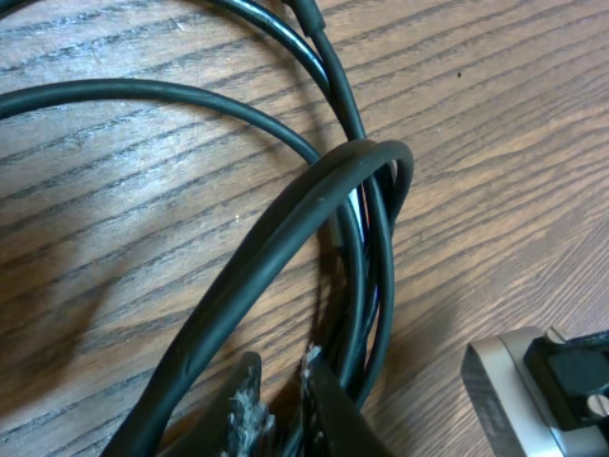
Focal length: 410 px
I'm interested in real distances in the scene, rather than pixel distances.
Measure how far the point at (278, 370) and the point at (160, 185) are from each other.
approx. 0.067 m
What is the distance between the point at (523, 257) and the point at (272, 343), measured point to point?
approx. 0.145 m
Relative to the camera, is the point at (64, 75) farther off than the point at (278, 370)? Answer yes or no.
no
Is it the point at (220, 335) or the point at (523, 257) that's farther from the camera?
the point at (523, 257)
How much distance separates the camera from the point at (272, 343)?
approx. 0.127 m
